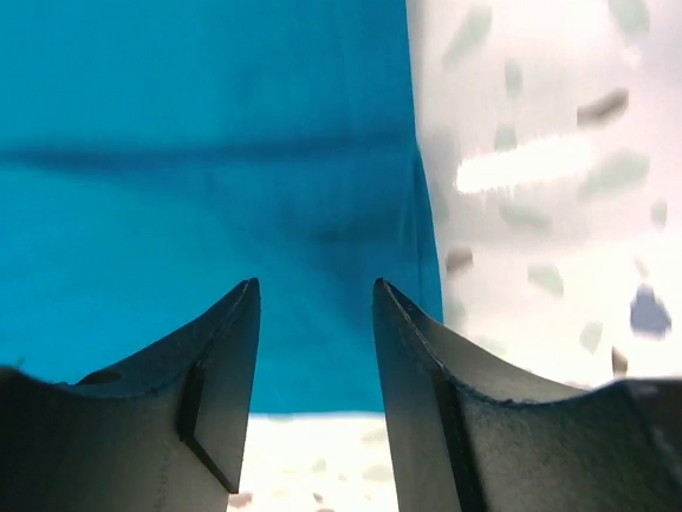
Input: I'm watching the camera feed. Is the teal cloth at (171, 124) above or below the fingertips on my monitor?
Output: Above.
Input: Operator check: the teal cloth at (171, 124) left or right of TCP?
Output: Left.
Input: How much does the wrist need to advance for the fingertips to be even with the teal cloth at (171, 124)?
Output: 0.050 metres.
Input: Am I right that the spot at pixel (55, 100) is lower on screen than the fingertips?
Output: No.
